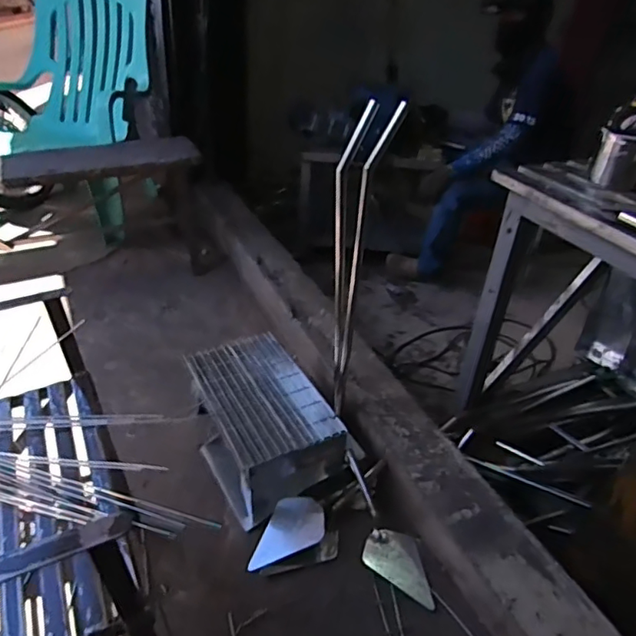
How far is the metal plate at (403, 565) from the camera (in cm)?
106.1
